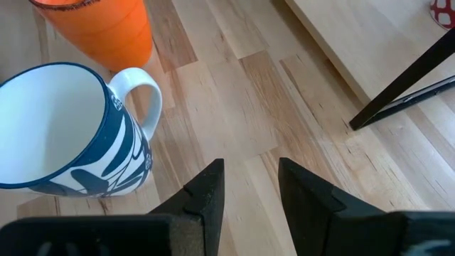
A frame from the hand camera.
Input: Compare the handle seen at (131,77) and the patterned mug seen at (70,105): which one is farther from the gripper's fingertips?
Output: the patterned mug
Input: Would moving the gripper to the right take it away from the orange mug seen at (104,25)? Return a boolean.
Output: true
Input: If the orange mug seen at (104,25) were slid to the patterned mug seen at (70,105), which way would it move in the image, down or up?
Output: down
